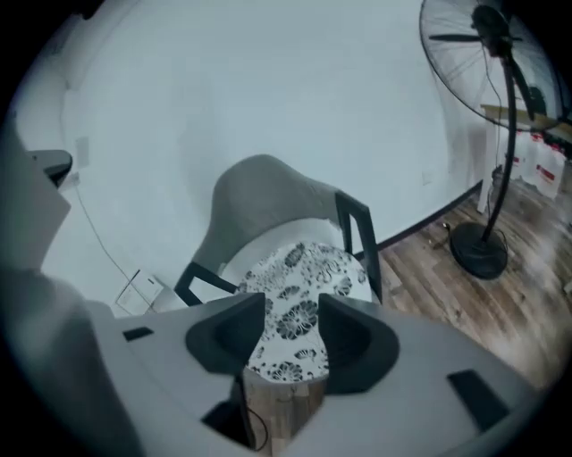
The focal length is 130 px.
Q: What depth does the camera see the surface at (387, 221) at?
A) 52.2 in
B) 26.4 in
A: B
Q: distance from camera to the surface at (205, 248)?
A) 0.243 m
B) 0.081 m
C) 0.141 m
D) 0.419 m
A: D
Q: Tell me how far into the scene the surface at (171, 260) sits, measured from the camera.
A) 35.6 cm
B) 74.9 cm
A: B
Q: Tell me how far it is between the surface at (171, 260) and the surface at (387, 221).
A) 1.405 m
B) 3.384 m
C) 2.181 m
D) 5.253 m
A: A
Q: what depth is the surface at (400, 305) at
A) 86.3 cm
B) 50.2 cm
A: B
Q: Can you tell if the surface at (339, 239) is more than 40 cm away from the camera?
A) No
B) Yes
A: B
